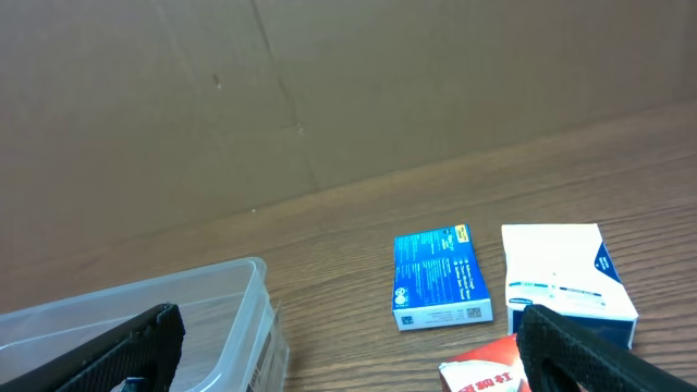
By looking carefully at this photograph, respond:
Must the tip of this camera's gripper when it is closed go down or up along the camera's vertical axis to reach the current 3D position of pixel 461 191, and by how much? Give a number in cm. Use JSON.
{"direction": "up", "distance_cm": 4.0}

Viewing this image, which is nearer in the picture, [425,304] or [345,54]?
[425,304]

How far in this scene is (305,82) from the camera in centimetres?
55.9

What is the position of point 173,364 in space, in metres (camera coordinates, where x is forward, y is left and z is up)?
(0.093, 0.045, -0.045)

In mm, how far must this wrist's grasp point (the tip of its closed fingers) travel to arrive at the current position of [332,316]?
282

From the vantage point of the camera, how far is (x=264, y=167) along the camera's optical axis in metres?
0.623

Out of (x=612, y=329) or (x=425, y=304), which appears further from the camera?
(x=425, y=304)

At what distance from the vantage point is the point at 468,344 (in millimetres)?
288

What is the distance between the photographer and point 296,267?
45.8 cm

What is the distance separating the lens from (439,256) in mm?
349

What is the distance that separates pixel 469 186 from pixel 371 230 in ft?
0.525

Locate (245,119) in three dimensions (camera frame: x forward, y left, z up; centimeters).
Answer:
(58.6, 16.6, 12.5)

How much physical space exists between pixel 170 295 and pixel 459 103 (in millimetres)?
485

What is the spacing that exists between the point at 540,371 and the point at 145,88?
25.46 inches

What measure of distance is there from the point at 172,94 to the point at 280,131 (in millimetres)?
183

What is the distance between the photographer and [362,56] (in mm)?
540

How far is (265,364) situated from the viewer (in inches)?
10.38

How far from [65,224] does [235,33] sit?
0.515 metres

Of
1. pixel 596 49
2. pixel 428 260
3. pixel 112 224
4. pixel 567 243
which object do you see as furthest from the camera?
pixel 112 224

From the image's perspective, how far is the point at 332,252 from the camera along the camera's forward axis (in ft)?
1.527

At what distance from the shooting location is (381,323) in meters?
0.335

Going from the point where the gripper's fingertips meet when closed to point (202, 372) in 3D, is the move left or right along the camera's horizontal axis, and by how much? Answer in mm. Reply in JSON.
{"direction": "left", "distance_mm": 139}

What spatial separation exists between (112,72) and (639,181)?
29.70 inches

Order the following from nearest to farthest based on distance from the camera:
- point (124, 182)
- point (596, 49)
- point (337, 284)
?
point (337, 284) < point (596, 49) < point (124, 182)

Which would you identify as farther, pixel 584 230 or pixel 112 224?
pixel 112 224

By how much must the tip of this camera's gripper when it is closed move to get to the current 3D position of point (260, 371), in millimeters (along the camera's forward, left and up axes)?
(157, 60, -92)

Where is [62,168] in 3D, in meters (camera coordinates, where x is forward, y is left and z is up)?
(0.634, 0.512, 0.048)
